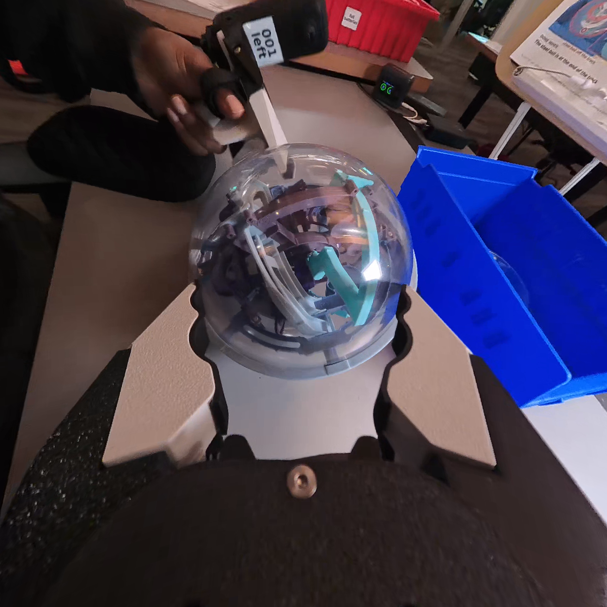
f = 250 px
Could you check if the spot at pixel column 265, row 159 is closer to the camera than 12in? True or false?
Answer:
True.
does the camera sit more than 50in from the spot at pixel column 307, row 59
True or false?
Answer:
False.
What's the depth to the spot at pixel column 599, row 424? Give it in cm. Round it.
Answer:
About 30cm.
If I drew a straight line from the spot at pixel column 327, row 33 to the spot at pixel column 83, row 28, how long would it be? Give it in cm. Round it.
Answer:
About 23cm.
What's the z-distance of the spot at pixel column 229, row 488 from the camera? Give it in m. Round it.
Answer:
About 0.05m.
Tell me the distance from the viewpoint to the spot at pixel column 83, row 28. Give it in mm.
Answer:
About 239mm.
